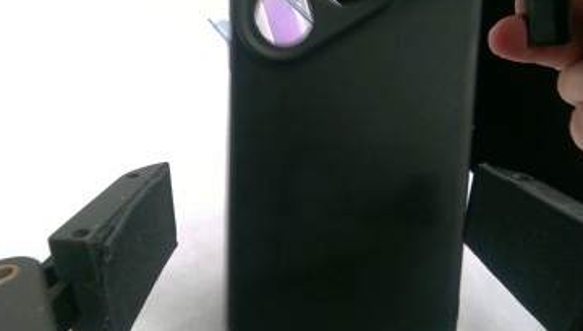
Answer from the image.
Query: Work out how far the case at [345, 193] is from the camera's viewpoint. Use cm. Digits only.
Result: 10.4
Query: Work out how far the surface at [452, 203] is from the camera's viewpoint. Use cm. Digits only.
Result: 9.0
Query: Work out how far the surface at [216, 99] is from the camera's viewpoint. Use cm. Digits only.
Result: 26.9
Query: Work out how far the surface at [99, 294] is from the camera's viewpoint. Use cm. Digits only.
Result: 6.4
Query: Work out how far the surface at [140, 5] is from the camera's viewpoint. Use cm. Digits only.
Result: 30.9
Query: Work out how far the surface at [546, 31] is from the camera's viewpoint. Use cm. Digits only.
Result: 16.1
